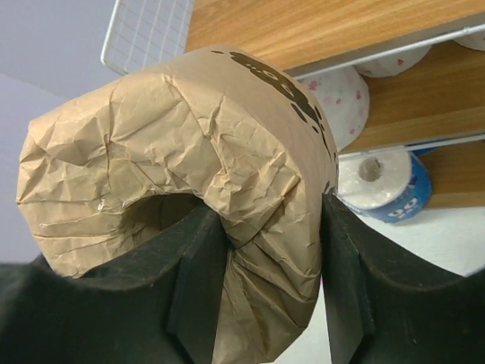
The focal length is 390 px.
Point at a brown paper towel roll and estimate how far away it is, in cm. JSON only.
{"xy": [205, 126], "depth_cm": 11.0}
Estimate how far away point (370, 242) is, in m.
0.091
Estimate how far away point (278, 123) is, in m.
0.118
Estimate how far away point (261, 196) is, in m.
0.113
